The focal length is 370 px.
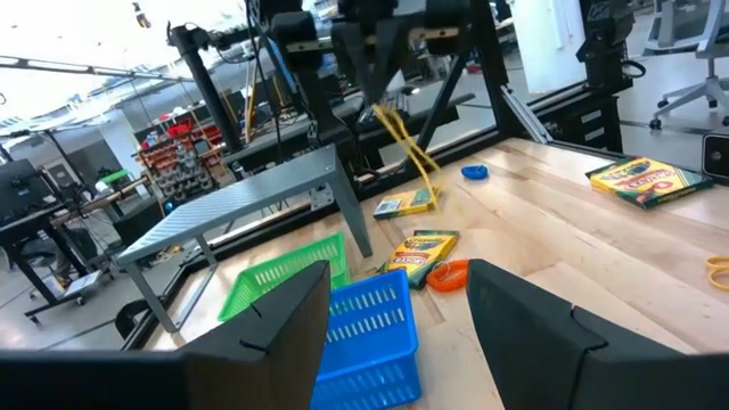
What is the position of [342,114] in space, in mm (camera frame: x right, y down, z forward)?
(-78, -289, 1132)

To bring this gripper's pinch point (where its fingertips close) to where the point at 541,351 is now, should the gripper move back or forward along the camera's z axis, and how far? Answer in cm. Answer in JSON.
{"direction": "back", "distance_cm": 4.0}

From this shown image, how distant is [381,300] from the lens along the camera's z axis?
0.357 metres

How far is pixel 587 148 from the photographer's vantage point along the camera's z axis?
57.9 cm

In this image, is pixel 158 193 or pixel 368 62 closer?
pixel 368 62

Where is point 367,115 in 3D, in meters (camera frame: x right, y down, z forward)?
(-0.001, -0.284, 1.128)

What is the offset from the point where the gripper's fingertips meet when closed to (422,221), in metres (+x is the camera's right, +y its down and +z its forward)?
(0.073, 0.001, 0.458)

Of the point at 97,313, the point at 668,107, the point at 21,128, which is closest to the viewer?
the point at 668,107

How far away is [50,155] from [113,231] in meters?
1.080

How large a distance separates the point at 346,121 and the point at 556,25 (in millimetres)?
3224

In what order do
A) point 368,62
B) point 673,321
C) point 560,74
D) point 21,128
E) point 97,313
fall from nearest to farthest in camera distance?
point 673,321 < point 368,62 < point 97,313 < point 560,74 < point 21,128

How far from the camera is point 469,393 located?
0.888 feet

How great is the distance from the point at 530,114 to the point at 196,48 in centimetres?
94.6

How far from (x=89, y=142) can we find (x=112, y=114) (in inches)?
15.70

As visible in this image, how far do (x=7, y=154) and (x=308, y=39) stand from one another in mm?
5026

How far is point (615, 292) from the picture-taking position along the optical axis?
30.4 cm

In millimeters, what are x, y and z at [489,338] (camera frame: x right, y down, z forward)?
(30, 32, 91)

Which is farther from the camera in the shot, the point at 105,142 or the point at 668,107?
the point at 105,142

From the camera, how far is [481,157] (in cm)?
72.6

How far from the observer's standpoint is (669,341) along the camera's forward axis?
0.249 metres

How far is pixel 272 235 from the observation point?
0.758 meters

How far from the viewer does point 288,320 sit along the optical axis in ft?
0.224

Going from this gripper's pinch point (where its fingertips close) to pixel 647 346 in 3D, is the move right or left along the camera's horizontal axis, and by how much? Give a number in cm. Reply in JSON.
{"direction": "right", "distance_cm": 3.6}

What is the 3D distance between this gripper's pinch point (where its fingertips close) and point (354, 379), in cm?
19.0

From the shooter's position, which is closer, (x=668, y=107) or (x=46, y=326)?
(x=668, y=107)

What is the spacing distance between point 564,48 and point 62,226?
512.9cm

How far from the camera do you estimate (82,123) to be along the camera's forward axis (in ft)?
13.031
